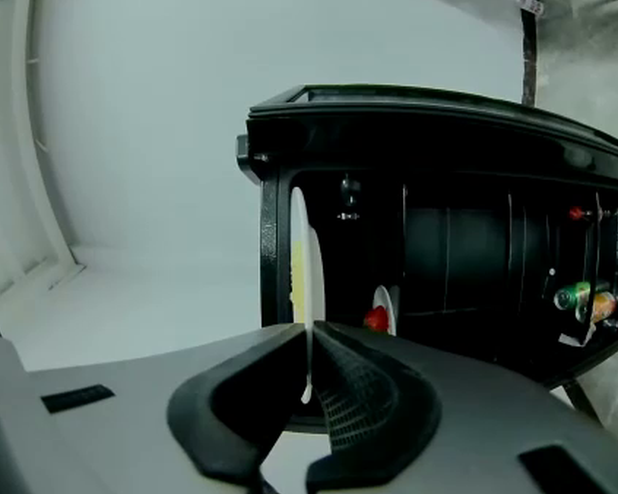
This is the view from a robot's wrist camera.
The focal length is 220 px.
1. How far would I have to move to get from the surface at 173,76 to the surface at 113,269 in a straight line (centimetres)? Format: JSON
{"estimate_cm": 124.2}
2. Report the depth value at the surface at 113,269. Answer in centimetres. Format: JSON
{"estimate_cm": 119.3}
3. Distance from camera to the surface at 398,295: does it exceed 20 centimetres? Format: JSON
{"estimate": true}
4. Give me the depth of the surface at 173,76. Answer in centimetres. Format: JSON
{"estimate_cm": 63.8}
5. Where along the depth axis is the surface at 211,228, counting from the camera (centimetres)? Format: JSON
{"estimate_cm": 97.9}
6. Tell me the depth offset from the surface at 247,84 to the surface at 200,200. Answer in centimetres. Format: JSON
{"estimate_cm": 25.8}
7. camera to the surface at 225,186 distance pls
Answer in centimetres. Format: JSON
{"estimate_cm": 86.5}
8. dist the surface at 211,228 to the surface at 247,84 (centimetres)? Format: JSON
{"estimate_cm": 64.0}
